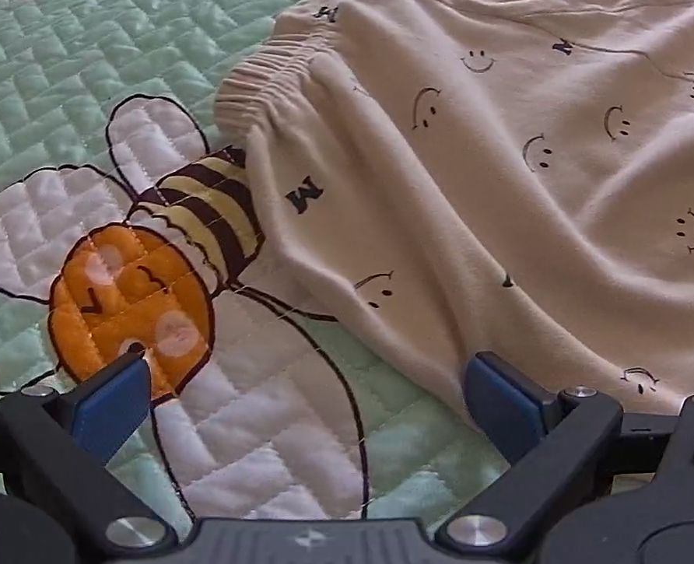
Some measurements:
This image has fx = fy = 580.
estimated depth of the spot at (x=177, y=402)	164 millimeters
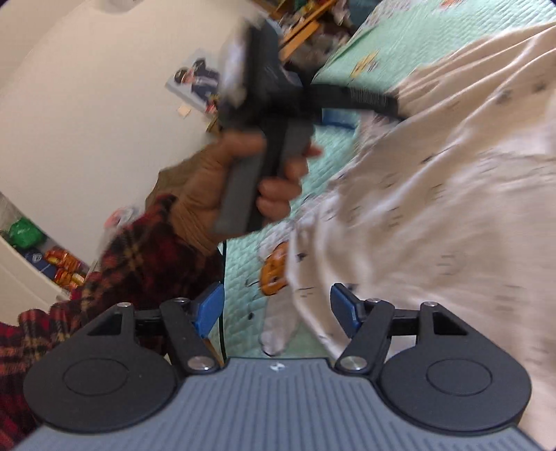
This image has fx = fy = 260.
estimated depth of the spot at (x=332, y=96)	191 millimeters
